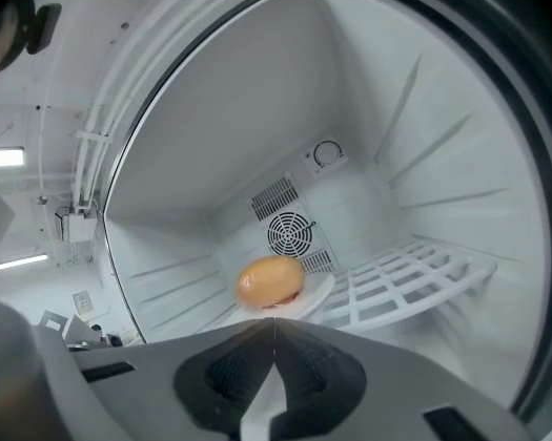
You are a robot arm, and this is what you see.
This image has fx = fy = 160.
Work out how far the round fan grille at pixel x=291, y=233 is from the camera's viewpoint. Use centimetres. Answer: 27.5cm
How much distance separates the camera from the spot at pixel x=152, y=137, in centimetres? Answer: 13.4cm
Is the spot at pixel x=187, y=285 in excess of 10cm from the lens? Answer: yes
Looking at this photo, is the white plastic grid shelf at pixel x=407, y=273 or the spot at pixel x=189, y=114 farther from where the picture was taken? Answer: the spot at pixel x=189, y=114
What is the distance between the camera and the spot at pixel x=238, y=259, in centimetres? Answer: 32.3cm
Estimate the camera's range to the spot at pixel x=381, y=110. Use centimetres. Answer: 12.1cm
